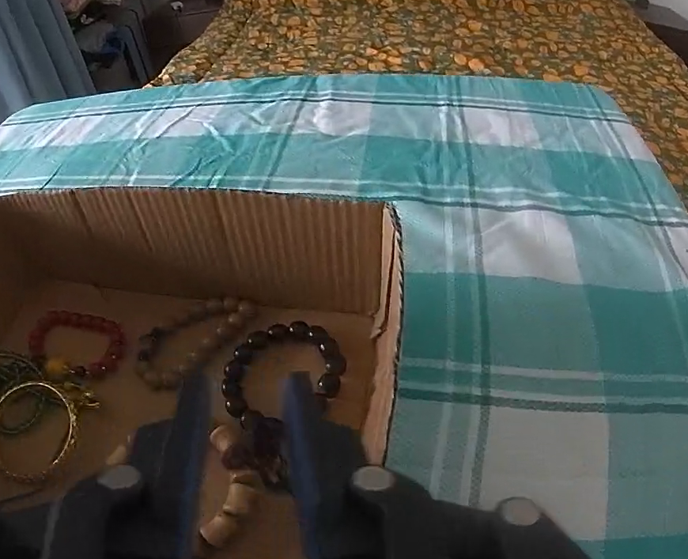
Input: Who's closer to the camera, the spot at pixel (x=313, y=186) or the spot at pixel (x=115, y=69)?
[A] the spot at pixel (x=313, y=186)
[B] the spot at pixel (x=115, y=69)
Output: A
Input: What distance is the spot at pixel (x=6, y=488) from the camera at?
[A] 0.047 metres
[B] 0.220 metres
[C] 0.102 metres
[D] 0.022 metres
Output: B
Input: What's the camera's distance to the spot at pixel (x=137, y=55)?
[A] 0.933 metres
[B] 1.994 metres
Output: B
